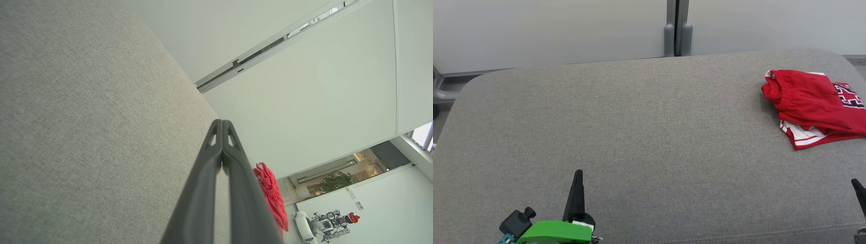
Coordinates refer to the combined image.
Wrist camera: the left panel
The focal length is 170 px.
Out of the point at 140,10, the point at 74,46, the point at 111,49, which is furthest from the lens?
the point at 140,10

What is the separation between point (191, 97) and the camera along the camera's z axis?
1.347ft

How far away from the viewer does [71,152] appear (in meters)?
0.146

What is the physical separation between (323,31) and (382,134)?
1.002 metres

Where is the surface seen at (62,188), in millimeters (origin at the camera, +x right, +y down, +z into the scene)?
(-128, 60, 131)

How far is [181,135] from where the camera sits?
0.972 feet

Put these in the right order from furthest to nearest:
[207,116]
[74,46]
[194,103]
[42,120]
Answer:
[207,116] → [194,103] → [74,46] → [42,120]

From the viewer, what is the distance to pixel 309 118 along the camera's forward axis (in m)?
1.056

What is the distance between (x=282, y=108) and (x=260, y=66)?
316 millimetres

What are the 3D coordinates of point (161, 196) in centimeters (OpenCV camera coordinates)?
(-7.0, 10.2, 21.0)

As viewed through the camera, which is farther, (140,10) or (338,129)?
(338,129)

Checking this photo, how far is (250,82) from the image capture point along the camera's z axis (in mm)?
892

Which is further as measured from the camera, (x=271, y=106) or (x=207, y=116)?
(x=271, y=106)

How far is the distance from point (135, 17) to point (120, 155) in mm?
316

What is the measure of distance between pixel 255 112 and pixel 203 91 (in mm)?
343

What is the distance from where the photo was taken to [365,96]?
3.242 feet

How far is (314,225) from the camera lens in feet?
9.435

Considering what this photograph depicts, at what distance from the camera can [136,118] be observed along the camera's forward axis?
223mm

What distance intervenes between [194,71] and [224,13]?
0.965 feet

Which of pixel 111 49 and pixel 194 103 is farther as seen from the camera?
pixel 194 103

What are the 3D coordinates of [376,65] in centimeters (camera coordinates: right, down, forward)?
(88.4, -28.3, 87.3)

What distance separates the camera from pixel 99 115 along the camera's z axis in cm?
17.9

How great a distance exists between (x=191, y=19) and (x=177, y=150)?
652 mm
